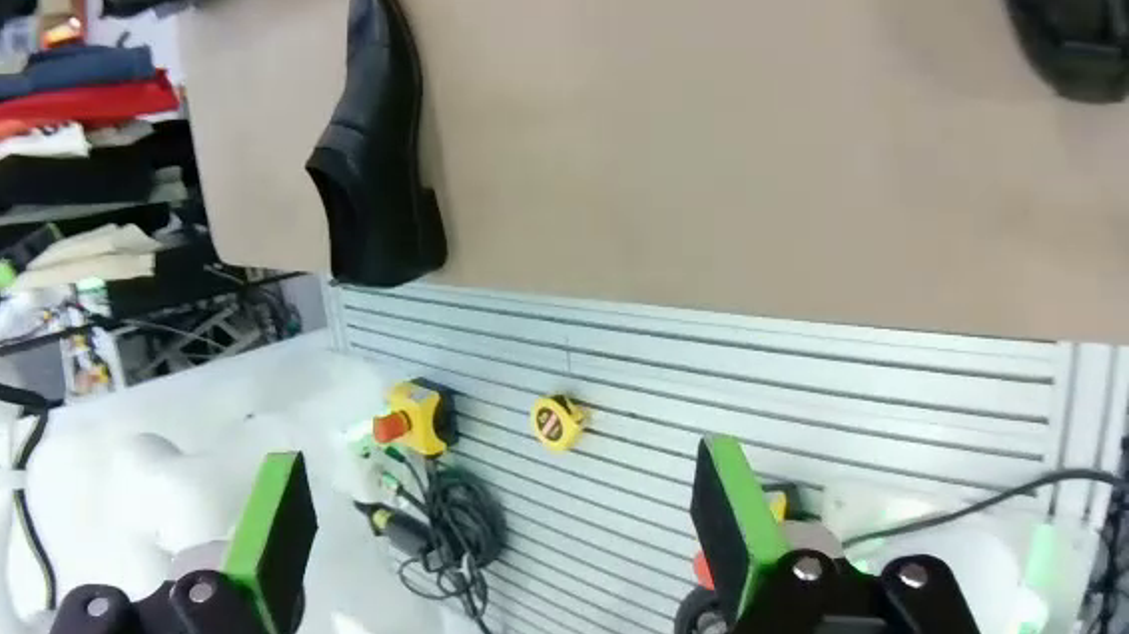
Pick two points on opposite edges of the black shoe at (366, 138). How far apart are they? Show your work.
Actual size ≈ 23.6 cm
Edge pixels: (349, 23), (388, 285)
Size in pixels = √((388 - 349)² + (285 - 23)²) = 265 px
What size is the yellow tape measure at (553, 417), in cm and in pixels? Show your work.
Actual size ≈ 6.0 cm
Edge pixels: (537, 401), (575, 439)
Size in pixels = √((575 - 537)² + (439 - 401)²) = 54 px
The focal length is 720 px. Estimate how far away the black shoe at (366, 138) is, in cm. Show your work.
Distance from the camera = focal length · actual size / size in pixels = 720 · 23.6 / 265 = 64.1 cm
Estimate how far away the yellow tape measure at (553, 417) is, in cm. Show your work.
Distance from the camera = focal length · actual size / size in pixels = 720 · 6.0 / 54 = 80.0 cm
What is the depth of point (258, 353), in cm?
226.9
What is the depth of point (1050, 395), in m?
0.39
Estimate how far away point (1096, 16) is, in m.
0.23
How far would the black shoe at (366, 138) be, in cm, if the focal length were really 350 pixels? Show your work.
Distance from the camera = focal length · actual size / size in pixels = 350 · 23.6 / 265 = 31.2 cm
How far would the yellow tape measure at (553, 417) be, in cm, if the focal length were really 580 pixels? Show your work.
Distance from the camera = focal length · actual size / size in pixels = 580 · 6.0 / 54 = 64.4 cm
